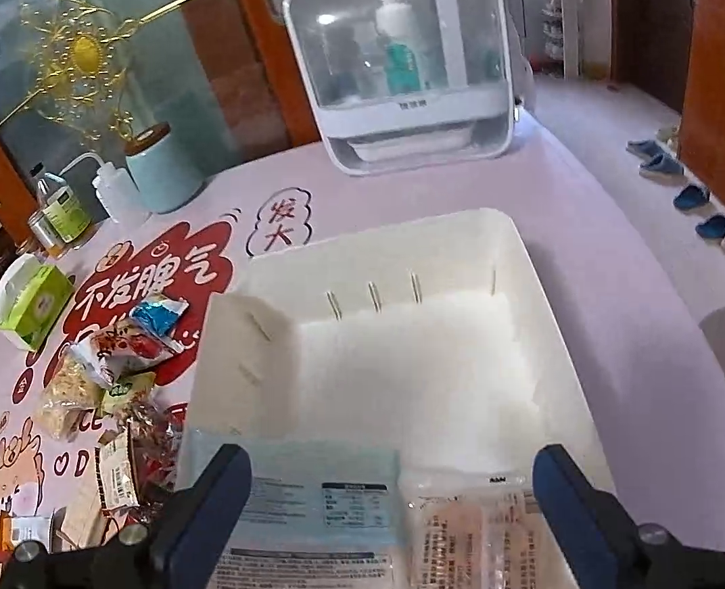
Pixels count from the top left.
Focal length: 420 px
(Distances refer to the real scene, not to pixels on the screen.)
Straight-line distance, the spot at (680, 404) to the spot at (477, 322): 18.9 cm.
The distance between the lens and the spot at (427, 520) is 20.5 cm.
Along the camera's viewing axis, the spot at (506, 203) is 45.1 cm out.
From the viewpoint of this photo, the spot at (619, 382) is 27.5 cm away.
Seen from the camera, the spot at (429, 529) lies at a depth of 20.2 cm.
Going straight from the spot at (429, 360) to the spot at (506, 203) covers 22.9 cm.
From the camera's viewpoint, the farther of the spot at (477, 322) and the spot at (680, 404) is the spot at (477, 322).
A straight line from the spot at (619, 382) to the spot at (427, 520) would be 19.0 cm long.
